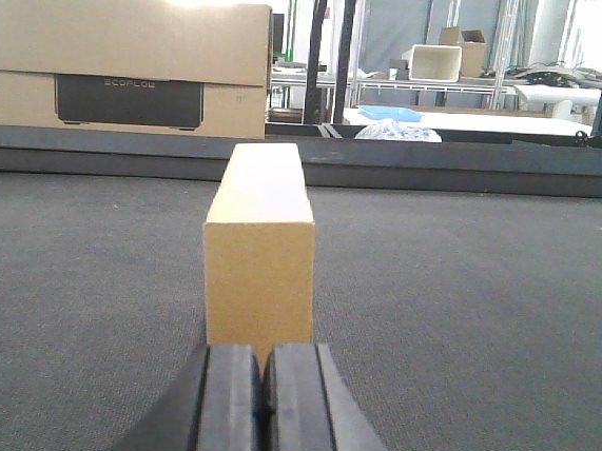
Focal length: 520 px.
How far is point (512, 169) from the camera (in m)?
0.933
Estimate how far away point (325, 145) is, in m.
0.915
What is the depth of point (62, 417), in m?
0.333
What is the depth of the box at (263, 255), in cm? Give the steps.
True size ≈ 5.3 cm
Opposite edges: (204, 255), (313, 255)
Size in pixels = 313 - 204 = 109 px
Distance from the camera = focal length · true size / size in pixels = 520 · 5.3 / 109 = 25.3 cm
